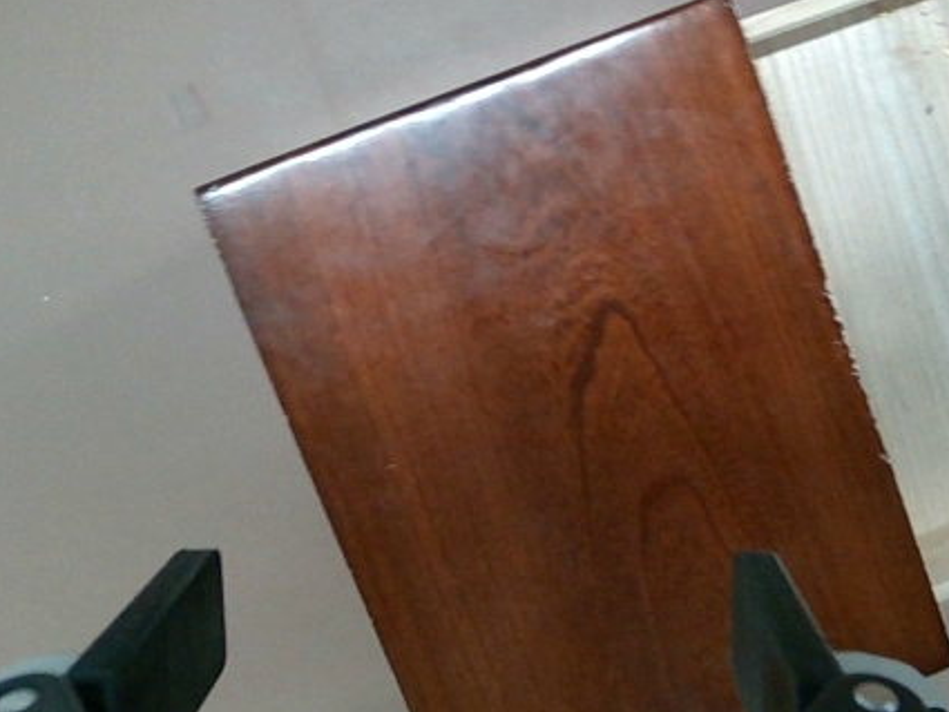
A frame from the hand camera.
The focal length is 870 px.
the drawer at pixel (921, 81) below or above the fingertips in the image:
above
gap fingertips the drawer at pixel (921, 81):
42 cm
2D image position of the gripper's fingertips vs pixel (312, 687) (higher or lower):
higher
